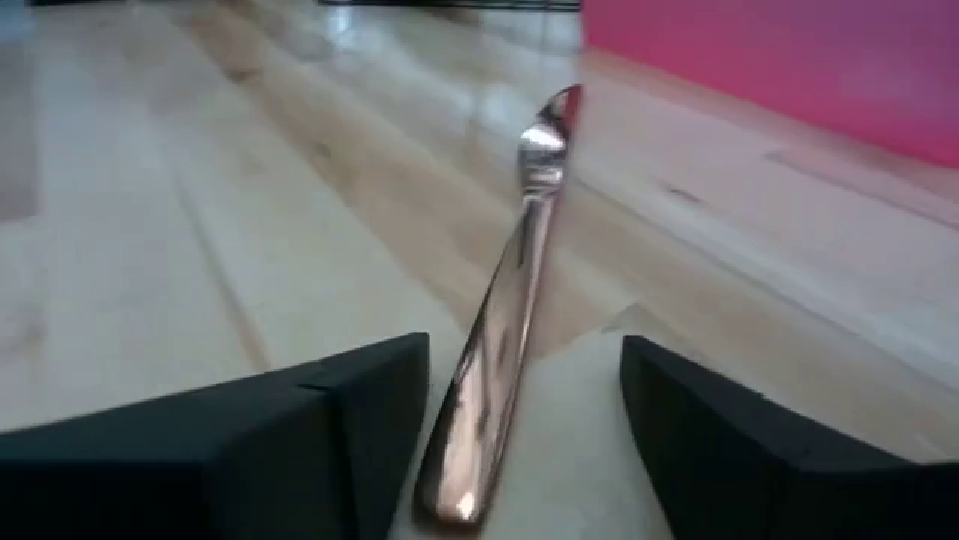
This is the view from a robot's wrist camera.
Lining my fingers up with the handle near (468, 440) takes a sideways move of 1.2 cm left.
